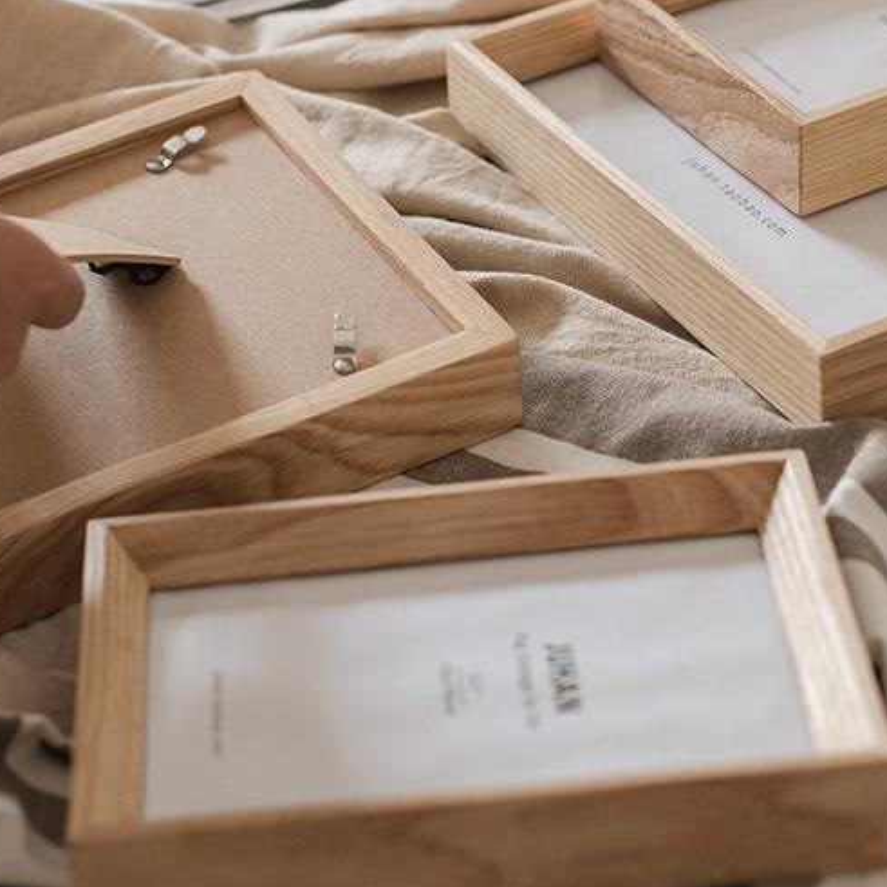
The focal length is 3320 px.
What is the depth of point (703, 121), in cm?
92.4
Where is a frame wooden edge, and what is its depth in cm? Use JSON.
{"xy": [465, 821], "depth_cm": 70.4}
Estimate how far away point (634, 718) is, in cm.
73.3
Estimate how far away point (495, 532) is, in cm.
77.8
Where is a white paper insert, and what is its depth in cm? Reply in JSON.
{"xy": [466, 674], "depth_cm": 74.7}
